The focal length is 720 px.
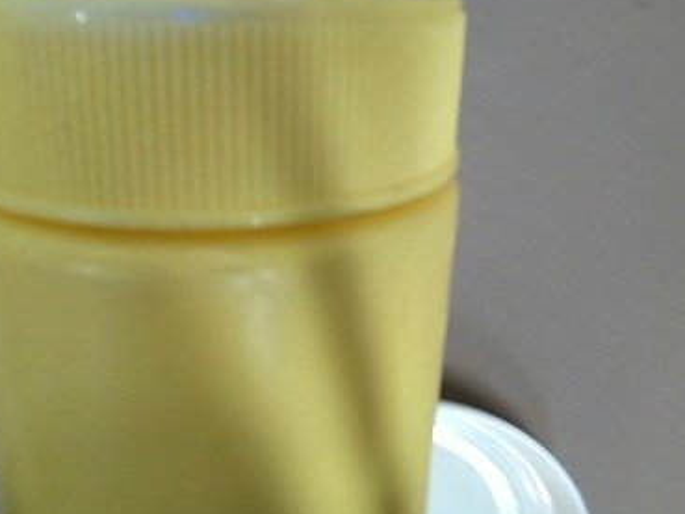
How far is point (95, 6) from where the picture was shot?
59 mm

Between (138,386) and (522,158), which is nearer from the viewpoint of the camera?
(138,386)

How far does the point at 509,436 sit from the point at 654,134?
5.20 inches

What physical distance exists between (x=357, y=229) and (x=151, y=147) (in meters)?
0.02

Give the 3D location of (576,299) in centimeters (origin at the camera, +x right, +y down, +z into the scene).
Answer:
(9.6, 1.7, 30.4)

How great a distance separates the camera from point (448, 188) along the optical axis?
3.86 inches

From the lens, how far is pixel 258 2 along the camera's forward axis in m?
0.06

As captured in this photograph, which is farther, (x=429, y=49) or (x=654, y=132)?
(x=654, y=132)

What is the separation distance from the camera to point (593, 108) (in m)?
0.28

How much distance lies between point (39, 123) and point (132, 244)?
0.01 m

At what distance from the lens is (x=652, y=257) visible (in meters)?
0.31

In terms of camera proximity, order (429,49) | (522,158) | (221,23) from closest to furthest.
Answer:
(221,23) < (429,49) < (522,158)

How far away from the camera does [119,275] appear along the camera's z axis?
6.7 centimetres

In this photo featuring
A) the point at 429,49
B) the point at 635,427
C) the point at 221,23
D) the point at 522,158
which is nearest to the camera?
the point at 221,23

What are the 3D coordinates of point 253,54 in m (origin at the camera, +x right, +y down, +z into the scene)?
(-0.008, -0.018, 0.062)

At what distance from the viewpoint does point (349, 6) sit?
0.215 ft

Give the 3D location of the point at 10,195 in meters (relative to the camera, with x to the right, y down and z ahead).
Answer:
(-0.032, -0.006, 0.068)

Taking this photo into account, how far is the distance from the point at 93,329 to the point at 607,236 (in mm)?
264

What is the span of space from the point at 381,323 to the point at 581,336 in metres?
0.25

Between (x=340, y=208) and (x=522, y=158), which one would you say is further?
(x=522, y=158)

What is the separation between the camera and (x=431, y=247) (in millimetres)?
92

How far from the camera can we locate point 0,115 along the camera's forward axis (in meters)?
0.07
